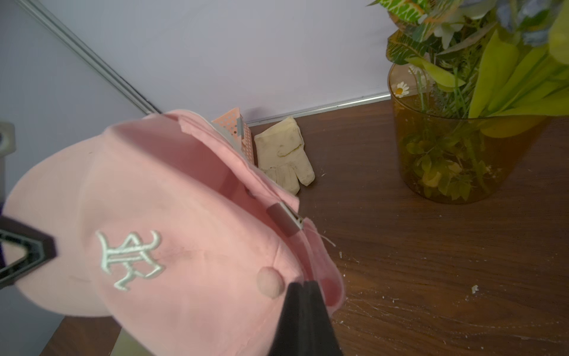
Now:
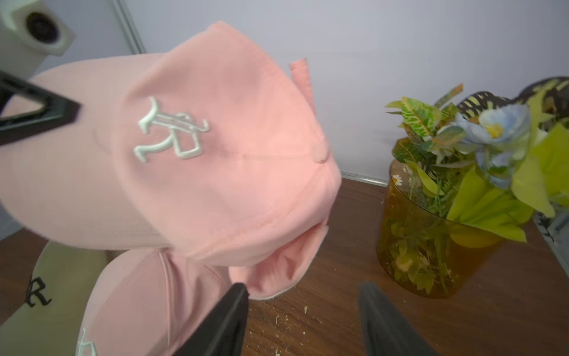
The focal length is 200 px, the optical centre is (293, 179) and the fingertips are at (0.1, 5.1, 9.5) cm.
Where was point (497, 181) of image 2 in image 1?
[535, 37]
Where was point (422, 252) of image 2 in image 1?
[451, 159]
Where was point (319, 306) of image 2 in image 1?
[353, 247]
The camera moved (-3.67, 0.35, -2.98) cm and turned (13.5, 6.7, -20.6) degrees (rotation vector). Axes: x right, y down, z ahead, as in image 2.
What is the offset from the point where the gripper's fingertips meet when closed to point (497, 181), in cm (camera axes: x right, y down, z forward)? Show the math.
In image 1: (535, 37)
Lens distortion: small
Corrected for the turn = (535, 37) rotated by (-13.5, -6.7, 20.6) degrees = (490, 179)
Disparity in x = 490 − 497 = -7 px, too small to triangulate
Depth by eye ≈ 18.4 cm
Right of the camera = (x − centre x) × depth / focal length = (497 − 293) × 18.4 / 200 = 18.8 cm
Down from the camera = (y − centre y) × depth / focal length = (181 − 179) × 18.4 / 200 = 0.2 cm
Offset = (right, down, depth) − fingertips = (18.8, 0.2, 18.4) − (0.1, 5.1, 9.5) = (18.7, -4.9, 8.9) cm
If I closed now, would that point be between the fingertips? no
